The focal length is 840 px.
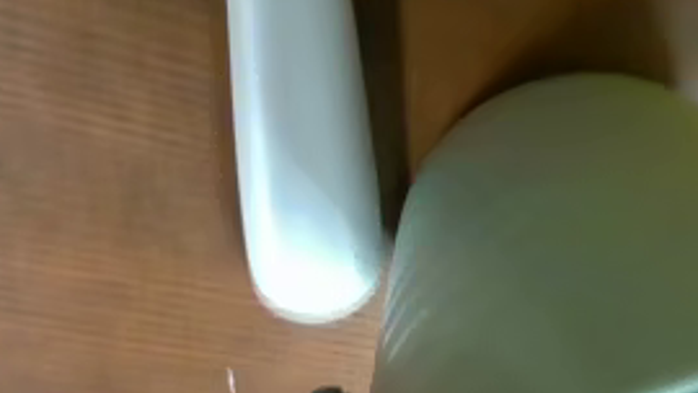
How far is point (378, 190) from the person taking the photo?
0.461 feet

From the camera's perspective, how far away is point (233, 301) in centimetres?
15.1

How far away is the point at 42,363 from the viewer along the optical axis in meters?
0.15

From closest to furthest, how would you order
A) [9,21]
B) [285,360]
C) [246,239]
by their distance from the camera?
[9,21]
[246,239]
[285,360]

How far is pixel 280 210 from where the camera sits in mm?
133

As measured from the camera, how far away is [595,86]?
0.421 feet

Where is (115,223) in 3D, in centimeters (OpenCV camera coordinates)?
(-3.8, 0.4, 13.9)

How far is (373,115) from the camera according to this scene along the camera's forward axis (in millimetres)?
133

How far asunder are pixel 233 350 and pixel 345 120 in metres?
0.05

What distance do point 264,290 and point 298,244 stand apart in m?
0.01

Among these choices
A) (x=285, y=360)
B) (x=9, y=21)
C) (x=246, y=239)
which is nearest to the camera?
(x=9, y=21)

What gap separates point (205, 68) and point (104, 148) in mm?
21

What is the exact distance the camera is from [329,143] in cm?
12.9

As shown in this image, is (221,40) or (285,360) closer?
(221,40)

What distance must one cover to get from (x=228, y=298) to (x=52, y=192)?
3.6cm

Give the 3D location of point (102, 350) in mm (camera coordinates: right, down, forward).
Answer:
(-44, 27, 154)

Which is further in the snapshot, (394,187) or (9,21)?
(394,187)

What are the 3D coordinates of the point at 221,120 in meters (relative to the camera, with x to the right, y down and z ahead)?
(-0.020, -0.012, 0.130)

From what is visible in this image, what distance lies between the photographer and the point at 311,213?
0.13 metres

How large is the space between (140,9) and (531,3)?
0.06m

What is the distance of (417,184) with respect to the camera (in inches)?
5.24

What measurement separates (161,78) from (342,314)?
0.170ft
